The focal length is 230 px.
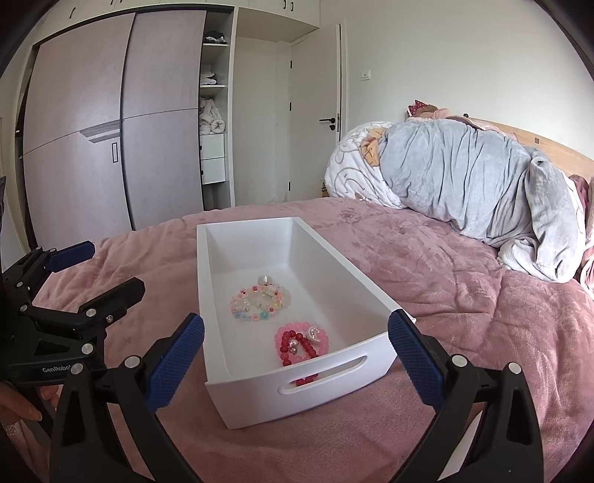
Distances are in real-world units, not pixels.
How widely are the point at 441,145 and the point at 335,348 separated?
2.538 ft

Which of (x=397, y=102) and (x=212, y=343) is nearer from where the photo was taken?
(x=212, y=343)

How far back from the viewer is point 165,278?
1.198ft

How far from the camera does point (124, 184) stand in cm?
123.4

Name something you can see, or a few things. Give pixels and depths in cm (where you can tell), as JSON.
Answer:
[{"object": "wardrobe", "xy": [111, 130]}, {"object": "pastel bead bracelet", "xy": [260, 303]}, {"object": "white rectangular box", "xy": [345, 290], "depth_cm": 27.2}, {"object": "closed door", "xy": [316, 123], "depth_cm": 195.5}]

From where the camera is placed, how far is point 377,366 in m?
0.197

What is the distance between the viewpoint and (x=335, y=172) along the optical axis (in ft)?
2.984

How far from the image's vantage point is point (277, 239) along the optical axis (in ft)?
1.381

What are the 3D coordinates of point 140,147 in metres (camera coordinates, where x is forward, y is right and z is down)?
(1.209, -1.097, -0.697)

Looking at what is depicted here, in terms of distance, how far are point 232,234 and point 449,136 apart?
806mm

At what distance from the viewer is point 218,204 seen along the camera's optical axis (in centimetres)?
200.1

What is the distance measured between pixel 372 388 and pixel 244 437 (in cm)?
14.2

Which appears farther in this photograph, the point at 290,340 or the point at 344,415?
the point at 290,340

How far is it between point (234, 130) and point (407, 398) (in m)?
2.446

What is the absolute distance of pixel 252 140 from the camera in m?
2.233

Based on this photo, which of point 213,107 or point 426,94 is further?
point 213,107

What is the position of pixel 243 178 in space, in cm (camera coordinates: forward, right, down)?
(235.9, -57.6, -74.6)

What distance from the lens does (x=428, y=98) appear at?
3.438 ft
